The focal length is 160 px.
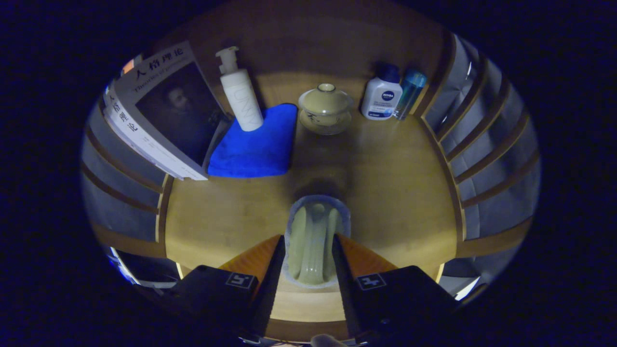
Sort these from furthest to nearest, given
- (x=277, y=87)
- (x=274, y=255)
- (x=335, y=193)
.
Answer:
1. (x=277, y=87)
2. (x=335, y=193)
3. (x=274, y=255)

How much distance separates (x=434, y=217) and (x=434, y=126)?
0.194 m

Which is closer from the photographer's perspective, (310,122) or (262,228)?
(262,228)

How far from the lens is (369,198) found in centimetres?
19.2

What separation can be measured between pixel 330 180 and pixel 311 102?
0.128m

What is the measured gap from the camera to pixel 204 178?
21.2 centimetres

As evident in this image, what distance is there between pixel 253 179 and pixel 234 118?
160 millimetres

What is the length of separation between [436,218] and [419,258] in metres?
0.074

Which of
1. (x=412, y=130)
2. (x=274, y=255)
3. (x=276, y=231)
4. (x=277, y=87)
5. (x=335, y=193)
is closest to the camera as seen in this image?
(x=274, y=255)

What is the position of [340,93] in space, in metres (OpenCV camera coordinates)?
(0.041, -0.141, 0.197)

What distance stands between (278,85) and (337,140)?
0.494 ft

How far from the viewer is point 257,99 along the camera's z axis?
240 mm

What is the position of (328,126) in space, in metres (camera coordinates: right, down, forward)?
(0.026, -0.091, 0.236)

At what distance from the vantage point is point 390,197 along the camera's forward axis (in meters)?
0.190

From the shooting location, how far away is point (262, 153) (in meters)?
0.215

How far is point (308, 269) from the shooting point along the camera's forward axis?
0.112m

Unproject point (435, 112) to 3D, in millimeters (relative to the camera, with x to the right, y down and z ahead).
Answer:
(236, -141, 200)

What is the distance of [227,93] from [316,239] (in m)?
0.251

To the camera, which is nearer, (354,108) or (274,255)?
(274,255)

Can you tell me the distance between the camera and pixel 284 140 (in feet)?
0.743

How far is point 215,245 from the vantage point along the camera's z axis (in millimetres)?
166

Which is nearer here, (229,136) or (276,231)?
(276,231)

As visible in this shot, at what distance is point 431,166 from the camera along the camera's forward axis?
208 mm
